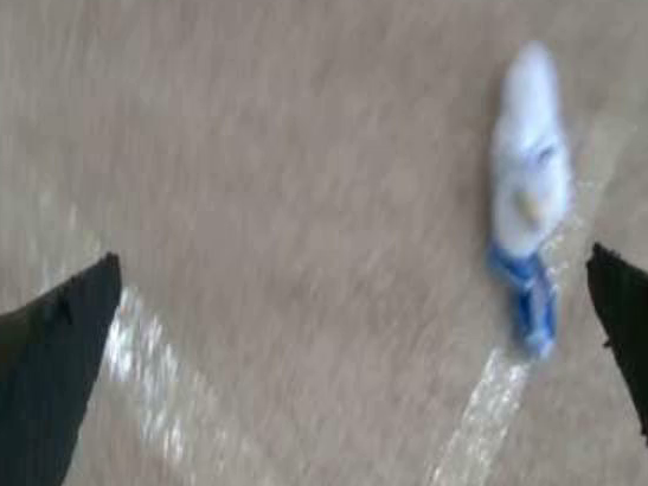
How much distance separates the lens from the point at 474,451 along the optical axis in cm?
46.0

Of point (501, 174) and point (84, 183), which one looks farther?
point (501, 174)

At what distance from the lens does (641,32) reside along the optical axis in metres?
0.680

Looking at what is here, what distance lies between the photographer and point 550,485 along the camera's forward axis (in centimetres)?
49.3

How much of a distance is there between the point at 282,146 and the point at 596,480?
36.4 centimetres

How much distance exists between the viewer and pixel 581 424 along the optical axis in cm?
52.3

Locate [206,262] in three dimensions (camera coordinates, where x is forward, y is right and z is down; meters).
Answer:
(0.377, -0.077, 0.010)

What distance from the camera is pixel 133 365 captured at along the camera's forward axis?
342 millimetres

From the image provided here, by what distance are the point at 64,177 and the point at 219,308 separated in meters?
0.111

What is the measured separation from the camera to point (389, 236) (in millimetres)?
455

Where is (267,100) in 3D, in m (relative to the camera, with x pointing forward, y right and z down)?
(0.421, -0.042, -0.077)

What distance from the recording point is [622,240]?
595 mm

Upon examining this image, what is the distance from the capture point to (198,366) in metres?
0.362

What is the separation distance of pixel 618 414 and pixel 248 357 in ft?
1.237

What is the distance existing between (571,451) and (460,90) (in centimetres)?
26.0

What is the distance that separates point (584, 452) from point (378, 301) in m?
0.236

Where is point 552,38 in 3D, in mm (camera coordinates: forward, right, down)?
(597, 230, -154)

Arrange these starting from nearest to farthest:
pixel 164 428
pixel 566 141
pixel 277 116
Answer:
pixel 164 428 < pixel 277 116 < pixel 566 141

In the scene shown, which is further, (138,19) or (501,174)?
(501,174)

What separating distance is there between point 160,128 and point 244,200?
66 mm

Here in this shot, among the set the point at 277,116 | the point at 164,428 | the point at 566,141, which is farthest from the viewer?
the point at 566,141

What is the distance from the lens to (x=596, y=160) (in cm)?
60.0

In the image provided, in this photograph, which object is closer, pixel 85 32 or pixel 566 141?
pixel 85 32
